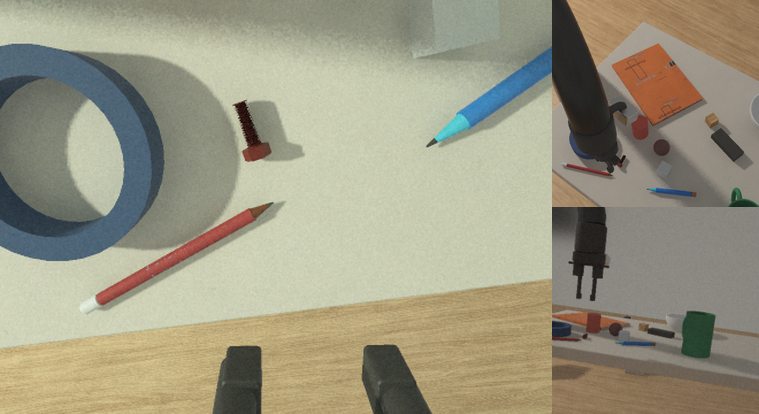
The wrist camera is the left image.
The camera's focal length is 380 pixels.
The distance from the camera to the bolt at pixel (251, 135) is 0.191 m.
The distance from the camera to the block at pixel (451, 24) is 0.163 m.
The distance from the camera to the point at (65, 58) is 0.164 m.
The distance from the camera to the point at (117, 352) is 0.987 m.
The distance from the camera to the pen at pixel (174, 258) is 0.210 m.
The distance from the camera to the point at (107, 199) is 0.207 m.
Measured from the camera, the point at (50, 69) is 0.165 m away.
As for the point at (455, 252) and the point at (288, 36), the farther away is the point at (455, 252).
